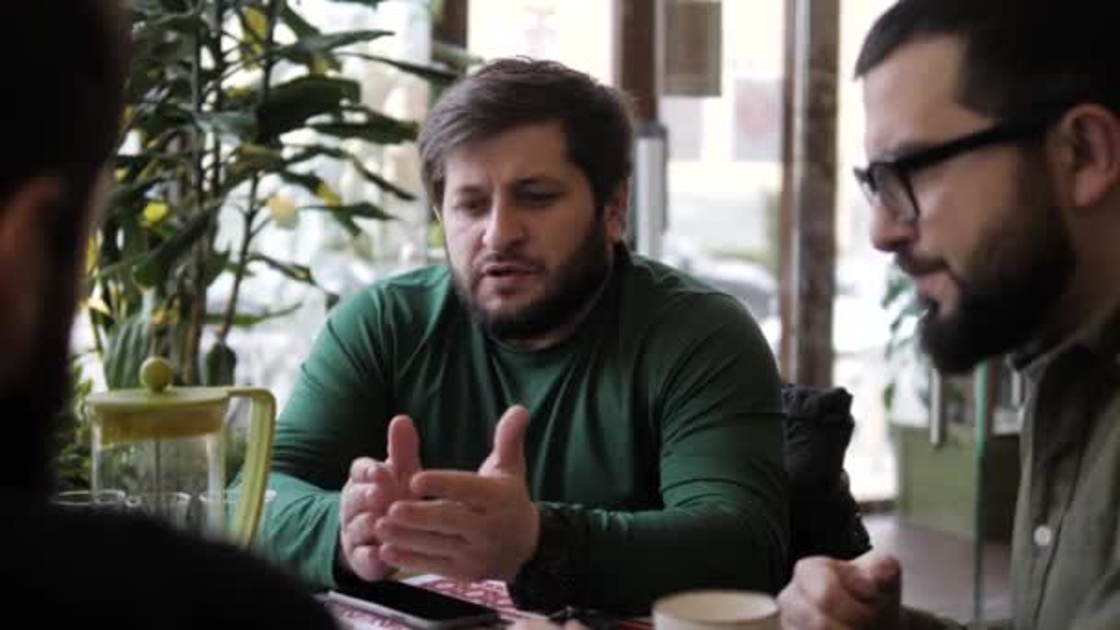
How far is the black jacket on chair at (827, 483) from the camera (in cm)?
216.2
